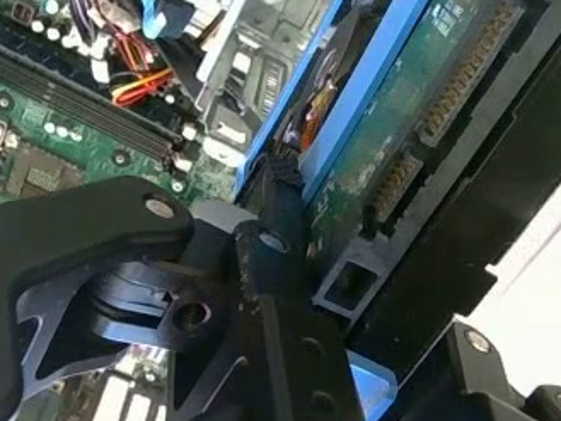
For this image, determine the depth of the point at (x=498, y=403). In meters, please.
0.097m.

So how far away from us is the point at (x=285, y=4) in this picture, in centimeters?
25.0cm.

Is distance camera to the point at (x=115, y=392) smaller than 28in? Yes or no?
Yes.

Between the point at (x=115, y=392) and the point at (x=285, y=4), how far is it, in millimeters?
348mm.

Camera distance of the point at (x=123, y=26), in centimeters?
33.3cm.

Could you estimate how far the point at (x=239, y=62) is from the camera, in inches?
10.3in.

